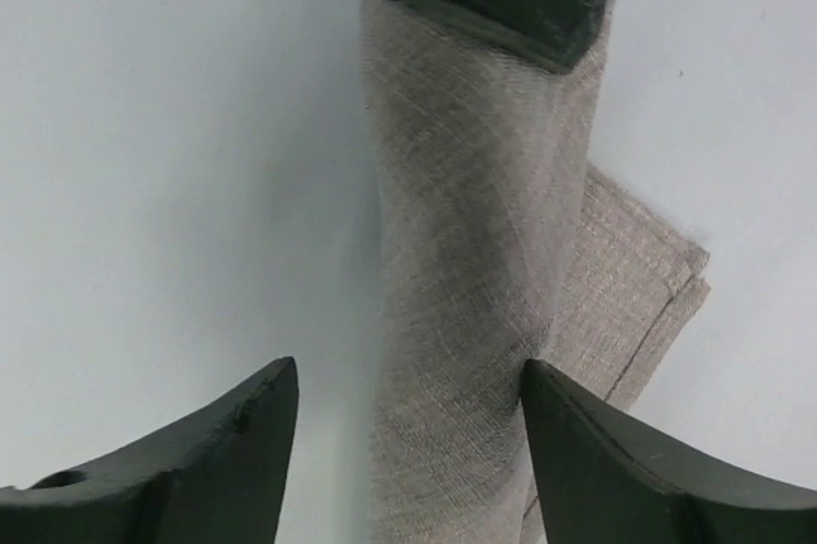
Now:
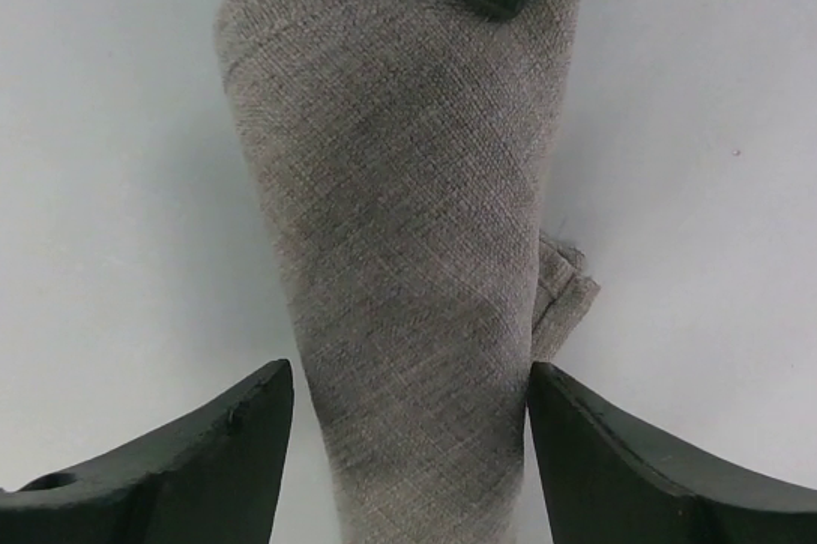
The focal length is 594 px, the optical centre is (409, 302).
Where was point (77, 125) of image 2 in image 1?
[117, 144]
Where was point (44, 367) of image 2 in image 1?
[110, 371]
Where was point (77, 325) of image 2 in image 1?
[135, 326]
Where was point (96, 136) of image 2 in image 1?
[135, 151]
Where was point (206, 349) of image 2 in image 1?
[253, 332]
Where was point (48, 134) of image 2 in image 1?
[93, 156]
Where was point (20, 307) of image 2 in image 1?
[84, 316]
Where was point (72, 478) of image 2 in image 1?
on the gripper
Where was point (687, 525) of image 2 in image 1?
on the gripper
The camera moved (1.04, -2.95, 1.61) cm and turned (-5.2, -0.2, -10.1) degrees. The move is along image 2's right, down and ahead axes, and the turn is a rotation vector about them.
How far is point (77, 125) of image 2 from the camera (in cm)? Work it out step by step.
In image 1: (117, 144)
Lens distortion: small
With the camera's turn undone = (117, 144) rotated by (5.2, 0.2, 10.1) degrees = (148, 34)
Shift in y = 34 − 125 = -91 px
Pixels from centre = 34 − 302 = -268 px
Depth = (focal length × move down − pixels from centre × move ahead) ÷ shift = (594 × (-2.95) − (-268) × 1.61) ÷ (-91) = (-1752.3 − (-431.48)) ÷ (-91) = -1320.82 ÷ (-91) = 14.5 cm
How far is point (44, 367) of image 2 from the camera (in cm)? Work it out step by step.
In image 1: (110, 371)
Lens distortion: small
With the camera's turn undone = (110, 371) rotated by (5.2, 0.2, 10.1) degrees = (111, 264)
Shift in y = 264 − 367 = -103 px
Pixels from centre = 264 − 302 = -38 px
Depth = (focal length × move down − pixels from centre × move ahead) ÷ shift = (594 × (-2.95) − (-38) × 1.61) ÷ (-103) = (-1752.3 − (-61.18)) ÷ (-103) = -1691.12 ÷ (-103) = 16.4 cm
